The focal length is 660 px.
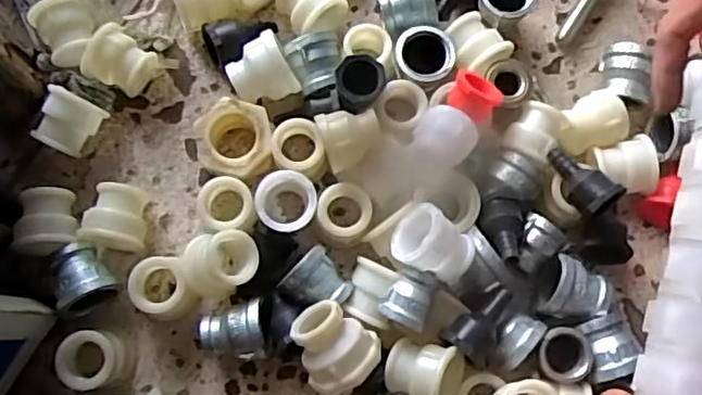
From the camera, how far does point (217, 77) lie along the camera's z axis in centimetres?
49.0

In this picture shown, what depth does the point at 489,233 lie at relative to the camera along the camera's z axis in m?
0.431

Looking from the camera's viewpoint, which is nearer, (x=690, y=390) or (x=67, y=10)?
(x=690, y=390)

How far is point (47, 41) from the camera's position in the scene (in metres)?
0.467

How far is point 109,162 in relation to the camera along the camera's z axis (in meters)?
0.477

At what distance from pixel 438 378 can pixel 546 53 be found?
261 millimetres

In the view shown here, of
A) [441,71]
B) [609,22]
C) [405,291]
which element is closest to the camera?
[405,291]

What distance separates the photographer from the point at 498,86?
1.518 feet

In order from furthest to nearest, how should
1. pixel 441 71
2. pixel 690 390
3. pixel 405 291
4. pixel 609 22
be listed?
pixel 609 22 → pixel 441 71 → pixel 405 291 → pixel 690 390

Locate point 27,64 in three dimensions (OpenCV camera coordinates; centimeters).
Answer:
(-22.6, -9.3, 46.2)

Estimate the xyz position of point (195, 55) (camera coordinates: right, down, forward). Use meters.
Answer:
(-0.116, -0.106, 0.493)

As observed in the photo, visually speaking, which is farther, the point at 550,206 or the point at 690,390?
the point at 550,206

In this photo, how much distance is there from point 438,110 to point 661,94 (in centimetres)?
13.5

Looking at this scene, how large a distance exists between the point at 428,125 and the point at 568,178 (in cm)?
10.0

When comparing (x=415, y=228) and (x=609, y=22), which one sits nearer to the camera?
(x=415, y=228)

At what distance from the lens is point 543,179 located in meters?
0.450

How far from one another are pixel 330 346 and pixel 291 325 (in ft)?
0.127

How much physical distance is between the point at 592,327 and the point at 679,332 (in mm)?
139

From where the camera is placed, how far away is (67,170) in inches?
18.61

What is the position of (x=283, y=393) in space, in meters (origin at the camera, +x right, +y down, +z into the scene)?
(-0.046, 0.133, 0.449)

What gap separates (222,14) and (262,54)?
58 millimetres

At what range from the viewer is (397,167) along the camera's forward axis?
453mm

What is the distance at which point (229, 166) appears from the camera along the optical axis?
446 millimetres
